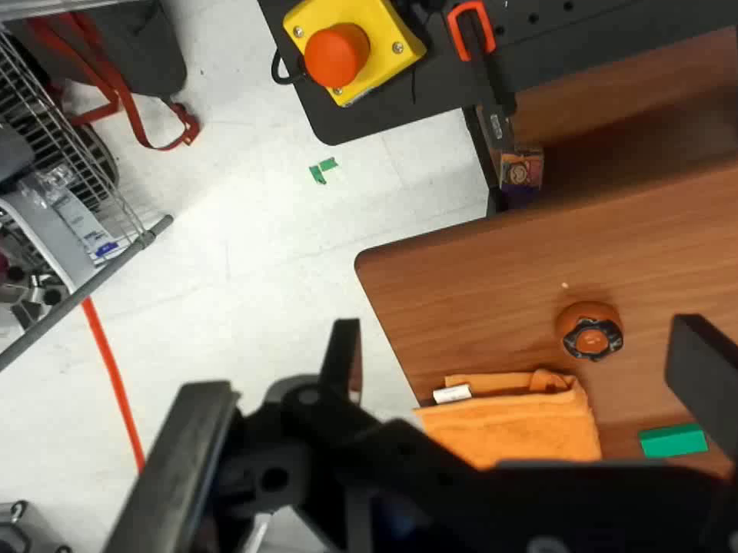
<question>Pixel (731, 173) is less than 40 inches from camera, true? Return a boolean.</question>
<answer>true</answer>
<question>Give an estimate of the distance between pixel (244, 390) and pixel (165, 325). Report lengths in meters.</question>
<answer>0.332 meters</answer>
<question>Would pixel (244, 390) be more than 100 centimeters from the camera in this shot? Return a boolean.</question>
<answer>true</answer>
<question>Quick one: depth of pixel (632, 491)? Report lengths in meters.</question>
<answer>0.087 meters</answer>
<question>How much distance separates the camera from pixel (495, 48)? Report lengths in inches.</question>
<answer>17.2 inches</answer>
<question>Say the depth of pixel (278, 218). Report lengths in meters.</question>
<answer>1.522 meters</answer>
